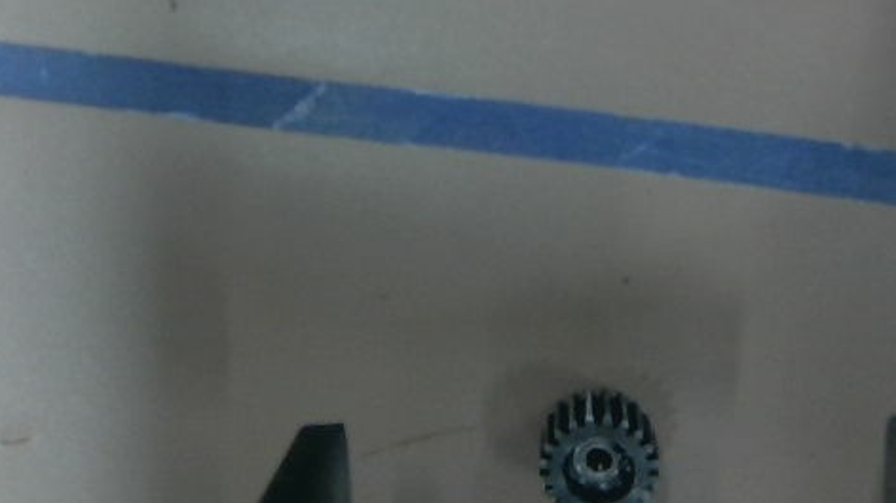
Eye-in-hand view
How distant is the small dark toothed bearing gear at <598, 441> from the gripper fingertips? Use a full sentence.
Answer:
Measured at the fingertips, my distance to the small dark toothed bearing gear at <598, 441> is 0.3 cm.
